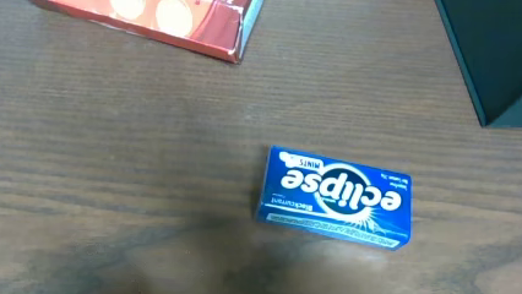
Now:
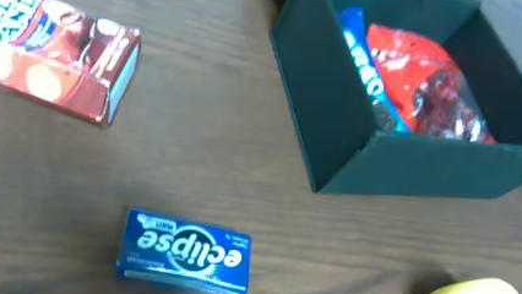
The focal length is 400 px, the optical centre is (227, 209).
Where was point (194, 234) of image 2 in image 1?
[344, 173]
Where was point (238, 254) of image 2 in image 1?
[397, 196]
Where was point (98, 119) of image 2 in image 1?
[231, 53]
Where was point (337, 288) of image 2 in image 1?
[520, 241]
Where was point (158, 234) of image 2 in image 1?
[304, 173]
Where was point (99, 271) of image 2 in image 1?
[239, 215]
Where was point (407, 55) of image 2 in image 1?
out of view
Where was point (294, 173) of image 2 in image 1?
[456, 104]
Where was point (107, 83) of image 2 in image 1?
[240, 9]
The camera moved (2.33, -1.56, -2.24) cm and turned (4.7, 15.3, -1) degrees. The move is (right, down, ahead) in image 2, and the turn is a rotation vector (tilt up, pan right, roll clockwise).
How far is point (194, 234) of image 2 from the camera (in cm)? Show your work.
Match in image 1: (344, 173)
Lens distortion: small
With the camera's turn undone = (344, 173) rotated by (-4.7, -15.3, 1) degrees = (234, 208)
Shift in x = 234 − 194 = 40 px
Pixels from centre = 234 − 227 = 7 px
Depth = (focal length × move right − pixels from centre × move ahead) / shift = (400 × 2.33 − 7 × (-2.24)) / 40 = (932 − (-15.68)) / 40 = 947.68 / 40 = 23.7 cm
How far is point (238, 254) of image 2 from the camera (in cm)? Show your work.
Match in image 1: (397, 196)
Lens distortion: small
With the camera's turn undone = (397, 196) rotated by (-4.7, -15.3, 1) degrees = (281, 231)
Shift in x = 281 − 238 = 43 px
Pixels from centre = 281 − 227 = 54 px
Depth = (focal length × move right − pixels from centre × move ahead) / shift = (400 × 2.33 − 54 × (-2.24)) / 43 = (932 − (-120.96)) / 43 = 1052.96 / 43 = 24.5 cm
